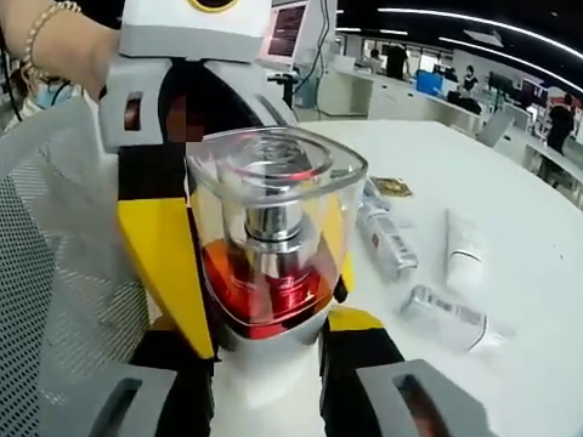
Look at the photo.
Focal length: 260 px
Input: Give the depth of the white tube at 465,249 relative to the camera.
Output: 247 millimeters
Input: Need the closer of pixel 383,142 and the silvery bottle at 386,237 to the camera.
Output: the silvery bottle at 386,237
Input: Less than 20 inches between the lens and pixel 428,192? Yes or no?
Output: yes
